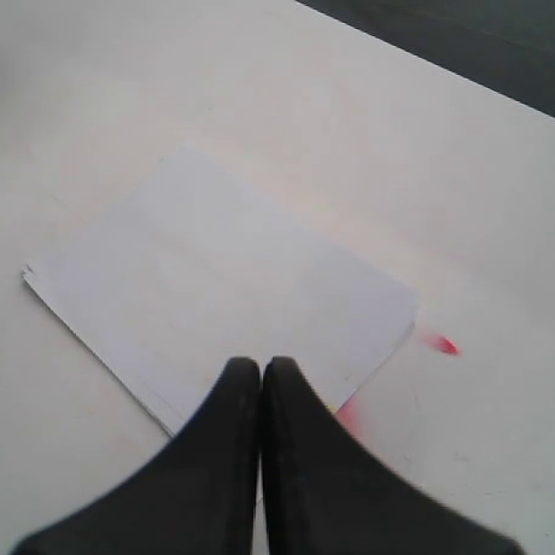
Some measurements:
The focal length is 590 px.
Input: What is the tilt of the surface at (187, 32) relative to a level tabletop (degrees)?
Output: 0°
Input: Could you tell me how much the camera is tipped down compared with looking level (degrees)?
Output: 57°
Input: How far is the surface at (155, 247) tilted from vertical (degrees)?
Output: 89°
